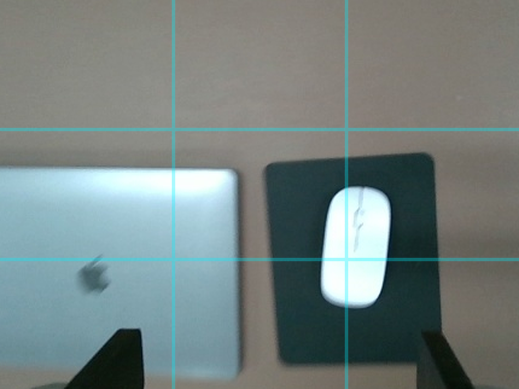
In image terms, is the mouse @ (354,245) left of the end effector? No
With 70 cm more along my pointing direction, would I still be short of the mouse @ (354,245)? No
